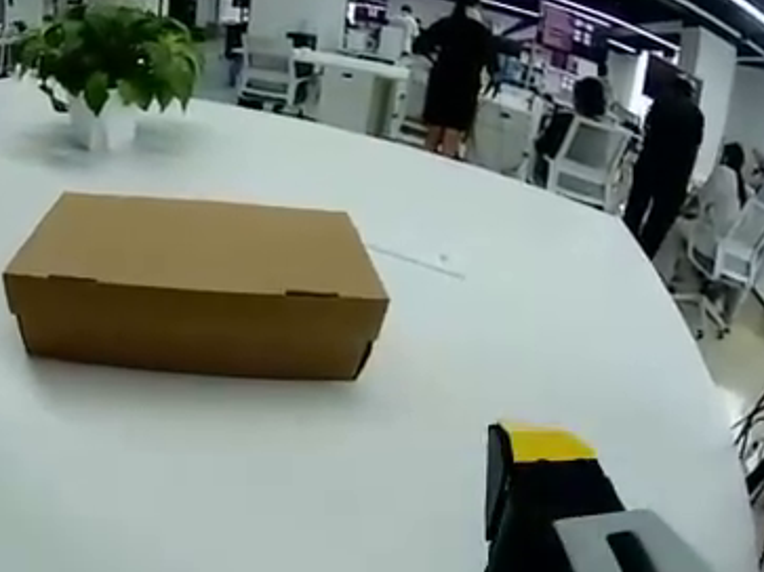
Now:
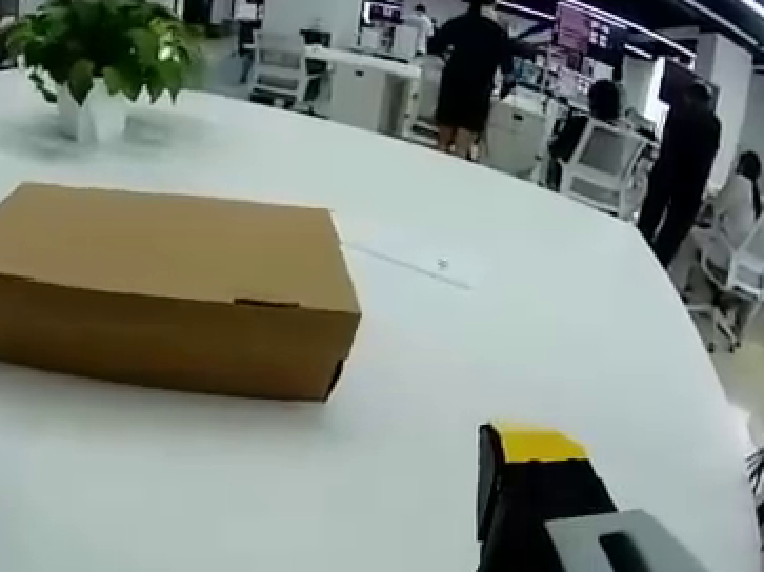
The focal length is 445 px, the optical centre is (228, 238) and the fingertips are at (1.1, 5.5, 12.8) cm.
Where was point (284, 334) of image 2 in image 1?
[318, 321]
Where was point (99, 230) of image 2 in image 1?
[149, 235]
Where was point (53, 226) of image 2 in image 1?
[102, 232]
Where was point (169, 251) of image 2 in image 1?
[216, 252]
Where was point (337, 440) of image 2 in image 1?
[364, 418]
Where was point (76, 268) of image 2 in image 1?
[137, 269]
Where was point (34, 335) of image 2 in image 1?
[88, 332]
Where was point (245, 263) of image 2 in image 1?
[280, 261]
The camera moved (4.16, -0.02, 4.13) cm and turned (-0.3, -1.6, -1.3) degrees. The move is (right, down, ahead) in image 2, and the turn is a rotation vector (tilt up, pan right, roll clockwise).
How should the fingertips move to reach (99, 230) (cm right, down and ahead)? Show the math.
Match in image 1: (149, 235)
Lens distortion: small
Without the rotation = (149, 235) rotated by (0.3, 1.6, 1.3) degrees = (162, 231)
Shift in x = 162 − 99 = 63 px
Pixels from centre = 162 − 228 = -66 px
Depth = (focal length × move right − pixels from centre × move ahead) ÷ shift = (445 × 4.16 − (-66) × 4.13) ÷ 63 = (1851.2 − (-272.58)) ÷ 63 = 2123.78 ÷ 63 = 33.7 cm
Right of the camera ≈ -10.0 cm
Down from the camera ≈ -0.7 cm
Offset = (right, down, depth) − fingertips = (-10.0, -0.7, 33.7) − (1.1, 5.5, 12.8) = (-11.1, -6.2, 20.9) cm
Is that point where the fingertips would close? no
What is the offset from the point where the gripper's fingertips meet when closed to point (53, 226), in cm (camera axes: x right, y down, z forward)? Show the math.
Match in image 1: (102, 232)
Lens distortion: too large to triangulate
Estimated depth ≈ 33.7 cm
Right of the camera ≈ -14.0 cm
Down from the camera ≈ -1.0 cm
Offset = (right, down, depth) − fingertips = (-14.0, -1.0, 33.7) − (1.1, 5.5, 12.8) = (-15.1, -6.5, 20.9) cm
Is that point where the fingertips would close? no
